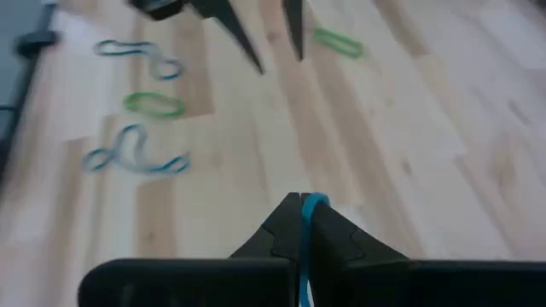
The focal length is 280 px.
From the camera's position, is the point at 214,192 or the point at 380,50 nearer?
the point at 214,192

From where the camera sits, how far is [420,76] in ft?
1.146

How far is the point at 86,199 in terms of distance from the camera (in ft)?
0.927

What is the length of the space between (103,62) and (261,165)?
0.277 m

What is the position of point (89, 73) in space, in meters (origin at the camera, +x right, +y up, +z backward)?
(-0.250, 0.111, -0.371)

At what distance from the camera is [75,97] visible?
351 millimetres

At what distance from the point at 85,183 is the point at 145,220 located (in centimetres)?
8.4

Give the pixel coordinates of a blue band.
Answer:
[311, 205]

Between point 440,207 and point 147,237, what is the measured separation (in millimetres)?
283

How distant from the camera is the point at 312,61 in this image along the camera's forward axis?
14.51 inches

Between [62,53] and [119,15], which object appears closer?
[62,53]

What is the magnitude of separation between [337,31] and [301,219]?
0.379 meters

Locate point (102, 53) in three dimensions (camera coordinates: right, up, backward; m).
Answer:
(-0.244, 0.145, -0.390)

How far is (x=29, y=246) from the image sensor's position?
10.27 inches

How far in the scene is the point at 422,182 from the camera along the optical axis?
0.919 ft

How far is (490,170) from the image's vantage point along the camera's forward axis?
283 mm

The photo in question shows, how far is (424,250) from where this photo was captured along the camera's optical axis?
0.813 ft

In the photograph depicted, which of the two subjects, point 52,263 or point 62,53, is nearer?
point 52,263
